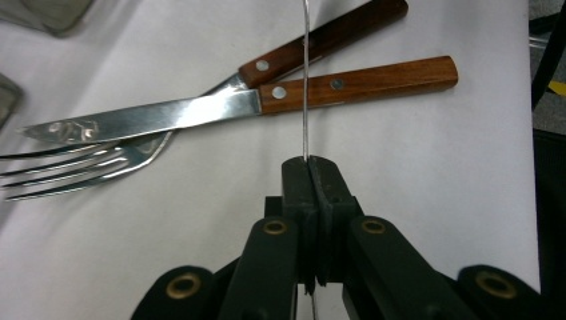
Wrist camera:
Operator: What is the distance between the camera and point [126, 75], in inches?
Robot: 5.9 inches, roughly.
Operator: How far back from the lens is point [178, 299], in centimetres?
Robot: The depth is 5.2 centimetres.
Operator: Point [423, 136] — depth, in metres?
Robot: That's 0.139 metres.
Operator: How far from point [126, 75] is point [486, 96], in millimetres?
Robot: Just about 185 millimetres.
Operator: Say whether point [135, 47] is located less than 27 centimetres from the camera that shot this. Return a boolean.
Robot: True
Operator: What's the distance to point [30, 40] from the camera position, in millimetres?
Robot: It's 155 millimetres away.
